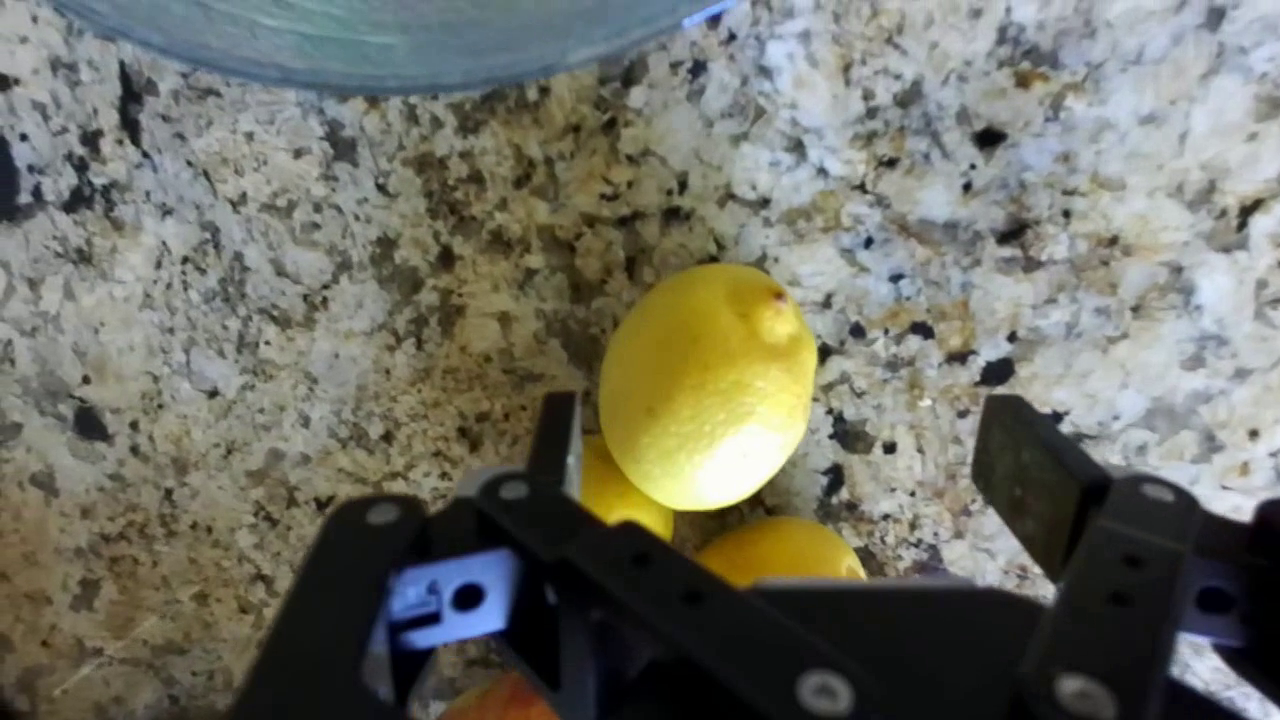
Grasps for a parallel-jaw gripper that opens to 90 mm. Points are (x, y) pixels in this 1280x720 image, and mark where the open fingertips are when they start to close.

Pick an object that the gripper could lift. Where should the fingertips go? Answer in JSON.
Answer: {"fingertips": [[577, 334], [842, 414]]}

